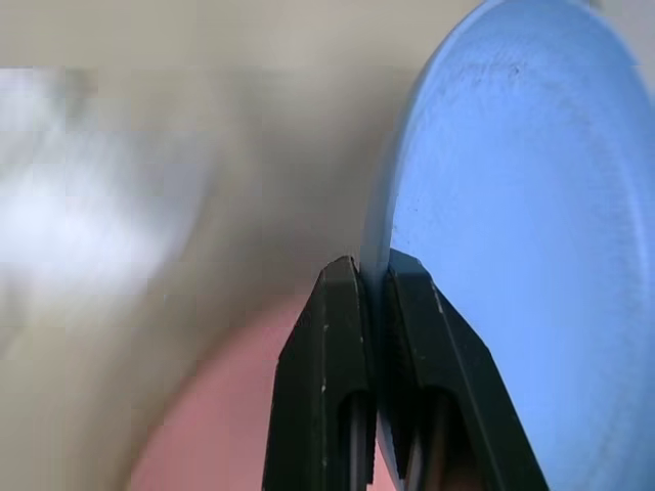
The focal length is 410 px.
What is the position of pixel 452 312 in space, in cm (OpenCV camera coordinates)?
(2.3, 1.2, 7.1)

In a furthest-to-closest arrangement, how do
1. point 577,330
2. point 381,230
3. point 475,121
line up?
point 577,330, point 475,121, point 381,230

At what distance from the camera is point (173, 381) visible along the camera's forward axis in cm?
14.4

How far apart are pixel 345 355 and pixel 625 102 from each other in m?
0.184

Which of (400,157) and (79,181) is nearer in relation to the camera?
(400,157)

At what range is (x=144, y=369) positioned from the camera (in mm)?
141

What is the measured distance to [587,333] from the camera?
0.584 ft

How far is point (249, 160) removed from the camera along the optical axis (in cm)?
17.9

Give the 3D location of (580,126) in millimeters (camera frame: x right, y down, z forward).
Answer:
(108, -50, 168)

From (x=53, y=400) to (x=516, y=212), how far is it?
0.171m

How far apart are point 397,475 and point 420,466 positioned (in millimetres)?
12

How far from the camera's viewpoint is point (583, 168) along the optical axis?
0.572ft

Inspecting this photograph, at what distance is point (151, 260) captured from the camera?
14.7cm

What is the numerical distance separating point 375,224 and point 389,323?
0.82 inches

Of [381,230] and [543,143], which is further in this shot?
[543,143]

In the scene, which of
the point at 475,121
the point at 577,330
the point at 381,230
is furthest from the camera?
the point at 577,330

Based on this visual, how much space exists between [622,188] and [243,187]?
0.174 meters

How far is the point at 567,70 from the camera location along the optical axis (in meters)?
0.155

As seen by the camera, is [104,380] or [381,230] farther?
[104,380]

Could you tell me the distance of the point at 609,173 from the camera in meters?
0.182

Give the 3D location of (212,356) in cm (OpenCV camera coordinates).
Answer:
(-4.2, 4.2, 15.3)

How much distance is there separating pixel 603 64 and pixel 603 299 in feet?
0.332

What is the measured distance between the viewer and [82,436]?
130 mm
